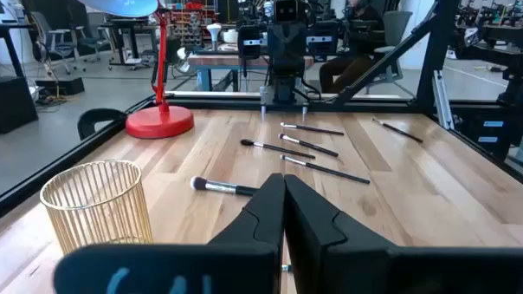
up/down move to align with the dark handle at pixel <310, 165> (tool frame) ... 146mm down
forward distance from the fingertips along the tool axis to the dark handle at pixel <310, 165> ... 338mm
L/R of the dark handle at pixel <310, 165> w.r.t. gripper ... right
